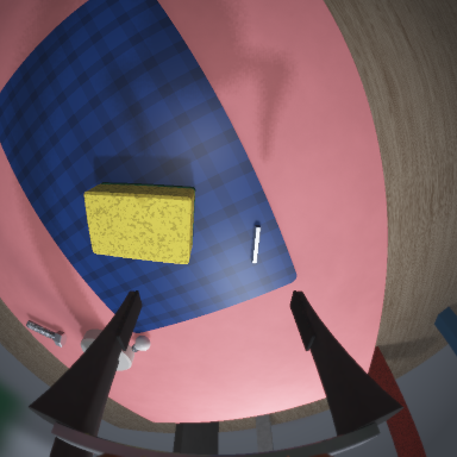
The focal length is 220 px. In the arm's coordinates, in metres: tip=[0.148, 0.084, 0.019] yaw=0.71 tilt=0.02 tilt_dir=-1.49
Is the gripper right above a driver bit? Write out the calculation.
Driver bit: at (256, 243)
Where the gripper would land: (217, 232)
Offset right in the picture ≈ 0.037 m
Offset up in the picture ≈ -0.008 m
Picture right, in the arm's axes = (cos(yaw), sin(yaw)) = (cos(0.71), sin(0.71)) = (0.758, 0.652)
Picture up, in the arm's axes = (-sin(yaw), cos(yaw)) = (-0.652, 0.758)
Move = offset right × picture right + offset up × picture up = 0.037 × (0.758, 0.652) + (-0.008) × (-0.652, 0.758) = (0.033, 0.018) m
Goal = tip + move = (0.148, 0.084) + (0.033, 0.018) = (0.181, 0.102) m
Distance to move = √(0.033² + 0.018²) = 0.038 m
Lined up (within 0.02 m)? 0.038 ≥ 0.02, so no
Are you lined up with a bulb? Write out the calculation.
Bulb: at (141, 344)
Where the gripper would land: (217, 232)
Offset right in the picture ≈ -0.102 m
Offset up in the picture ≈ -0.163 m
Picture right, in the arm's axes = (cos(yaw), sin(yaw)) = (cos(0.71), sin(0.71)) = (0.758, 0.652)
Picture up, in the arm's axes = (-sin(yaw), cos(yaw)) = (-0.652, 0.758)
Move = offset right × picture right + offset up × picture up = -0.102 × (0.758, 0.652) + (-0.163) × (-0.652, 0.758) = (0.029, -0.190) m
Goal = tip + move = (0.148, 0.084) + (0.029, -0.190) = (0.177, -0.106) m
Distance to move = √(0.029² + (-0.190)²) = 0.192 m
Lined up (within 0.02 m)? 0.192 ≥ 0.02, so no
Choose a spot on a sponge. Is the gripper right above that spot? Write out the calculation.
Sponge: at (142, 220)
Where the gripper would land: (217, 232)
Offset right in the picture ≈ -0.058 m
Offset up in the picture ≈ 0.026 m
Picture right, in the arm's axes = (cos(yaw), sin(yaw)) = (cos(0.71), sin(0.71)) = (0.758, 0.652)
Picture up, in the arm's axes = (-sin(yaw), cos(yaw)) = (-0.652, 0.758)
Move = offset right × picture right + offset up × picture up = -0.058 × (0.758, 0.652) + 0.026 × (-0.652, 0.758) = (-0.061, -0.018) m
Goal = tip + move = (0.148, 0.084) + (-0.061, -0.018) = (0.087, 0.066) m
Distance to move = √((-0.061)² + (-0.018)²) = 0.064 m
Lined up (within 0.02 m)? 0.064 ≥ 0.02, so no
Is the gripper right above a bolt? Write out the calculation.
Bolt: at (48, 332)
Where the gripper would land: (217, 232)
Offset right in the picture ≈ -0.296 m
Offset up in the picture ≈ -0.196 m
Picture right, in the arm's axes = (cos(yaw), sin(yaw)) = (cos(0.71), sin(0.71)) = (0.758, 0.652)
Picture up, in the arm's axes = (-sin(yaw), cos(yaw)) = (-0.652, 0.758)
Move = offset right × picture right + offset up × picture up = -0.296 × (0.758, 0.652) + (-0.196) × (-0.652, 0.758) = (-0.097, -0.342) m
Goal = tip + move = (0.148, 0.084) + (-0.097, -0.342) = (0.051, -0.258) m
Distance to move = √((-0.097)² + (-0.342)²) = 0.355 m
Lined up (within 0.02 m)? 0.355 ≥ 0.02, so no
